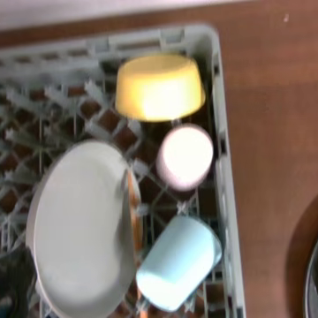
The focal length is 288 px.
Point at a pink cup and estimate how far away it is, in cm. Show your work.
Position in the image: (185, 157)
Opposite edges: (170, 186), (200, 127)
Apparent size = √((200 − 170)² + (186 − 127)²) = 66 px
True size ≈ 7.7 cm
Depth = focal length × true size ÷ apparent size = 288 × 7.7 ÷ 66 = 33.6 cm
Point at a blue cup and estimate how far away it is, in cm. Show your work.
Position in the image: (178, 263)
Opposite edges: (149, 301), (207, 224)
Apparent size = √((207 − 149)² + (301 − 224)²) = 96 px
True size ≈ 10.3 cm
Depth = focal length × true size ÷ apparent size = 288 × 10.3 ÷ 96 = 30.9 cm
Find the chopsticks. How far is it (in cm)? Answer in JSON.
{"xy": [132, 212], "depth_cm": 35.1}
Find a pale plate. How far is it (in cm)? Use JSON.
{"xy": [84, 229], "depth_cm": 30.9}
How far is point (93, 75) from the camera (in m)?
0.43
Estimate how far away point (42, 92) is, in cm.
45.3
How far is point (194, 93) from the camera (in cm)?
33.8
